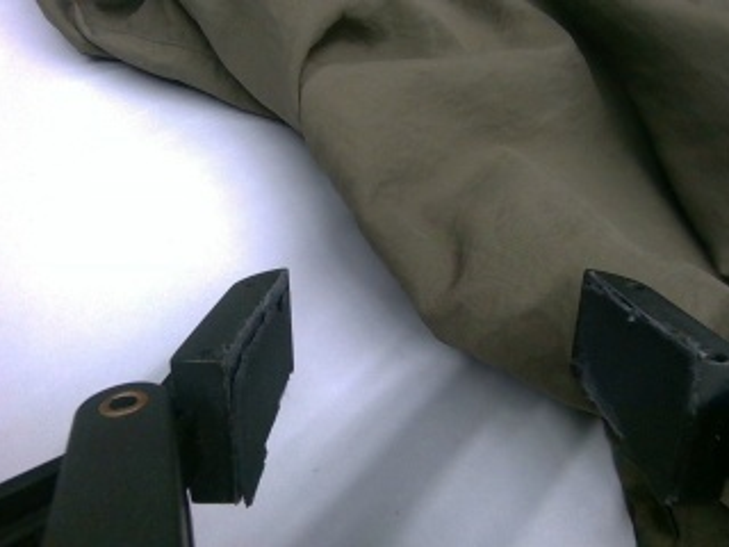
**What depth would a depth sensor at the camera report for the garment at 545,137, in cm? No need to be exact.**
17

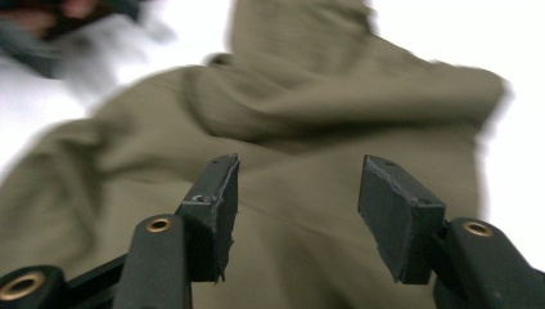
**What depth would a depth sensor at the camera report for the garment at 309,116, in cm? No need to be exact.**
18

